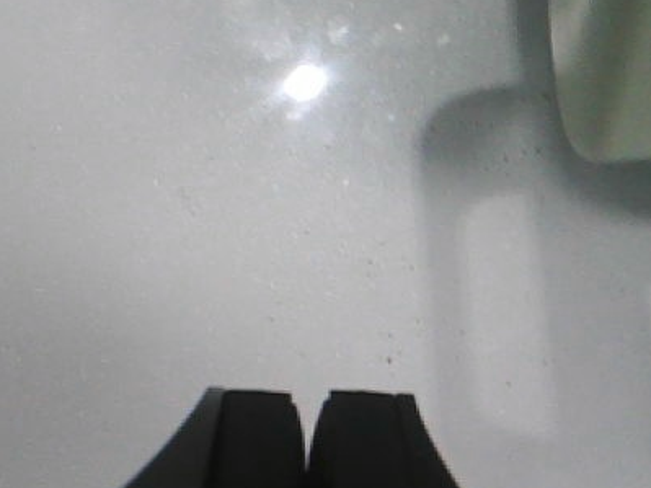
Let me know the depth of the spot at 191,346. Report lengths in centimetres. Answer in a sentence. The distance from the camera to the spot at 191,346 is 30.7 centimetres.
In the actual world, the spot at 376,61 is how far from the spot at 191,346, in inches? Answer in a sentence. Going straight from the spot at 376,61 to the spot at 191,346 covers 5.5 inches.
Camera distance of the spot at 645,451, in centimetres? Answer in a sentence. Looking through the camera, the spot at 645,451 is about 28.2 centimetres away.
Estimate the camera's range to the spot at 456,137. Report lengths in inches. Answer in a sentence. The spot at 456,137 sits 12.8 inches from the camera.
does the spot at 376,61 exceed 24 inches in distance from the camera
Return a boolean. false
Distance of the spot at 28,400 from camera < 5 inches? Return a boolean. false
